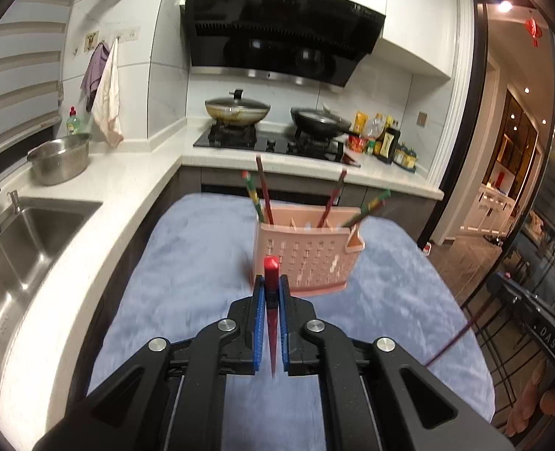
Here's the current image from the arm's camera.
<question>Need the closer of the blue-grey cloth at (x=183, y=262) and the pink slotted utensil basket at (x=304, y=255) to the camera.
(A) the blue-grey cloth (B) the pink slotted utensil basket</question>
<answer>B</answer>
<question>How far does the camera sit from the spot at (x=449, y=147)?
(A) 38.1 cm (B) 93.9 cm (C) 59.8 cm</question>
<answer>B</answer>
<question>Now find how far the pink slotted utensil basket at (x=304, y=255) is from the spot at (x=187, y=126).
(A) 71.5 cm (B) 117.0 cm (C) 191.5 cm (D) 313.4 cm</question>
<answer>B</answer>
<question>What's the depth to the spot at (x=187, y=126)?
(A) 187.3 cm (B) 71.7 cm (C) 115.9 cm</question>
<answer>C</answer>
<question>Tell me how far into the scene the spot at (x=91, y=138) sits, measured from the camera.
(A) 53.9 cm (B) 111.4 cm</question>
<answer>A</answer>
<question>Looking at this photo, what's the depth of the spot at (x=188, y=242)?
(A) 24.2 cm (B) 46.3 cm</question>
<answer>B</answer>
